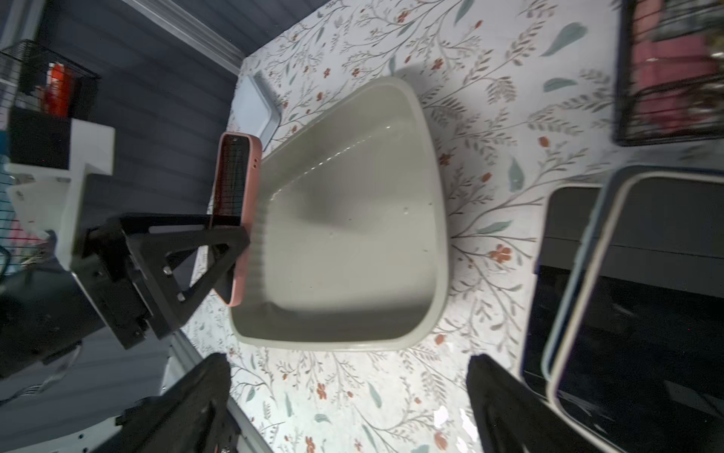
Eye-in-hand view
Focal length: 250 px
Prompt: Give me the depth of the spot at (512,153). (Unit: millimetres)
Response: 235 millimetres

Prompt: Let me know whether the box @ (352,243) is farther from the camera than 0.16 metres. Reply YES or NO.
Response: YES

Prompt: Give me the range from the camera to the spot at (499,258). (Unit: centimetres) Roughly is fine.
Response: 23 centimetres

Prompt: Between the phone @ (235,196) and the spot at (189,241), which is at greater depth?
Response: The phone @ (235,196)

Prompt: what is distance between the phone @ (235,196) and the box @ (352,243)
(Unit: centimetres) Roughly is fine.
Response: 16 centimetres

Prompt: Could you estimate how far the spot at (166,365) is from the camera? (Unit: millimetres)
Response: 671 millimetres

